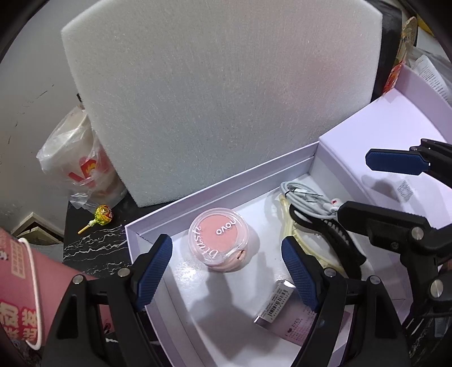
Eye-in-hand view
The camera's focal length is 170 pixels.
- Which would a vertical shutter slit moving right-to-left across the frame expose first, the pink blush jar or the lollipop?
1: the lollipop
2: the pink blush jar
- 2
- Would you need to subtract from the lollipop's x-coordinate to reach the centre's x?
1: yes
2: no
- 2
